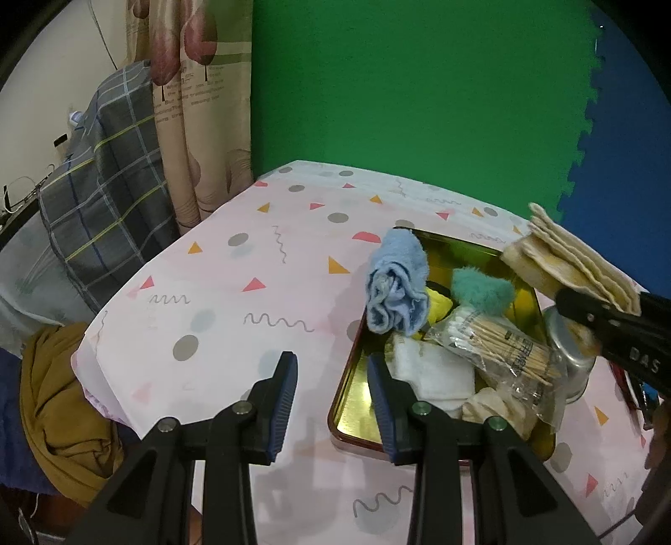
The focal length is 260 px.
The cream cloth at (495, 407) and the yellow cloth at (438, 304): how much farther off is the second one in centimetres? 8.5 cm
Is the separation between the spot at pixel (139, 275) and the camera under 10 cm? no
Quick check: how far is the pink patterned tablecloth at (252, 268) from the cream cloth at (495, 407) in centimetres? 29.2 cm
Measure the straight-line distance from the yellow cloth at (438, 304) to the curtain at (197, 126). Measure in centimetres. 50.3 cm
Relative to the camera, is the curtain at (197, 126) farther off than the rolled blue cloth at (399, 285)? yes
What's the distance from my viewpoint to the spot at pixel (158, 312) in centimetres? 26.2 cm
